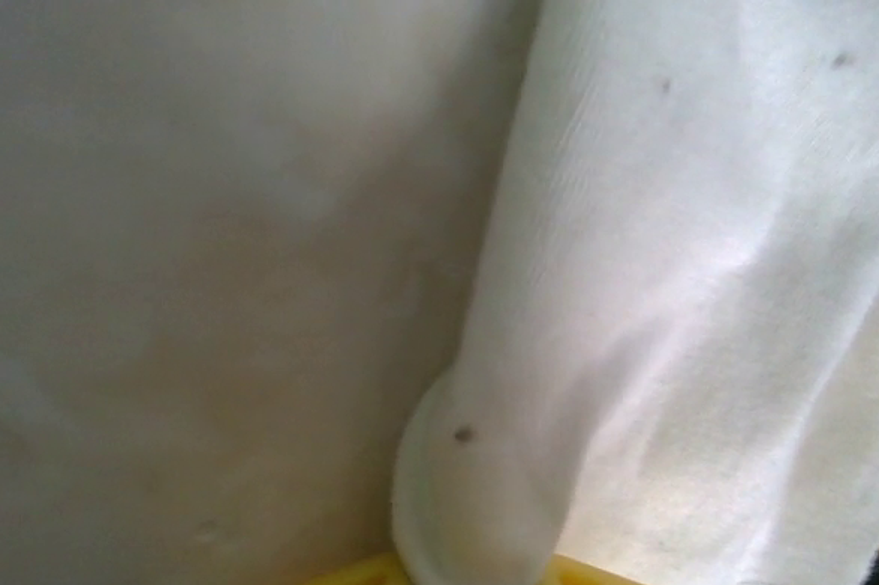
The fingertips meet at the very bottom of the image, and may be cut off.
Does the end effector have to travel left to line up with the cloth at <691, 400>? No.
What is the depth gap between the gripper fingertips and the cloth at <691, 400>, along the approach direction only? Around 12 millimetres.
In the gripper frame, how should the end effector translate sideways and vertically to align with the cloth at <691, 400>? Right by 34 millimetres; up by 26 millimetres.
